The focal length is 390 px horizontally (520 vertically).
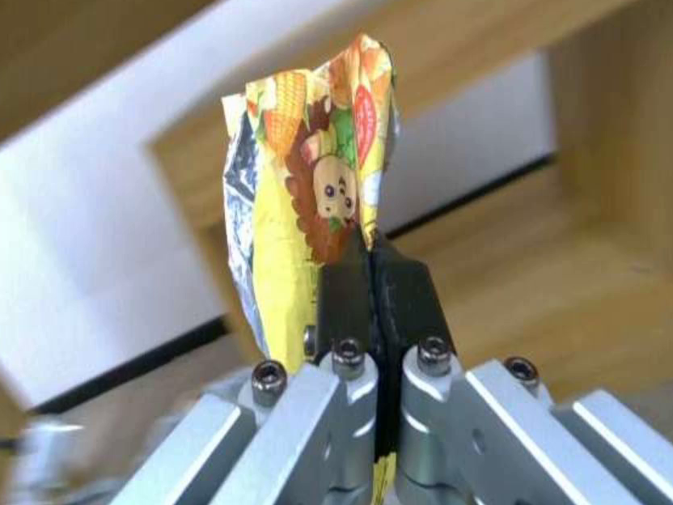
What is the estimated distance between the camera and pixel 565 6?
1.079 feet

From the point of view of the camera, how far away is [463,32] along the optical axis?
0.332m

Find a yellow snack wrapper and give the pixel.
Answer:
[305,190]

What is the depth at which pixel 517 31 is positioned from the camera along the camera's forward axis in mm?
331

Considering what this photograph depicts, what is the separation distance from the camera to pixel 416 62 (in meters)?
0.338

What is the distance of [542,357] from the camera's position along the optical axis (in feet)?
1.679

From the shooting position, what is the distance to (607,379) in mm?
485

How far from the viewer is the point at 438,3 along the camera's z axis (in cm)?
32.5

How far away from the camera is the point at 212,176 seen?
369mm
